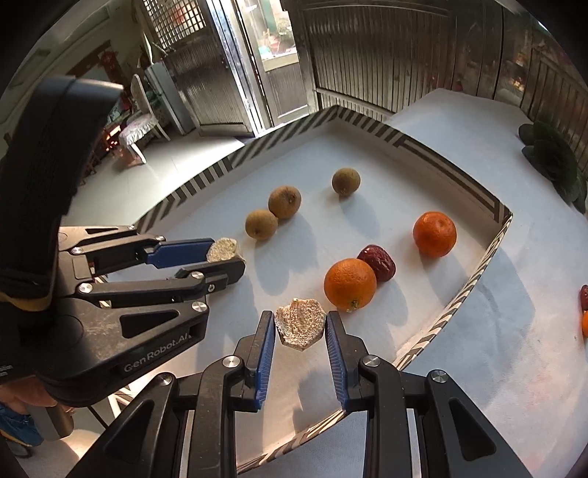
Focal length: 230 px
(1) Where would the wrinkled red date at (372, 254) be in the camera's coordinate system (x right, y down, z forward)? Give x, y, z in inches.
Solution: (2.0, -0.2, 5.7)
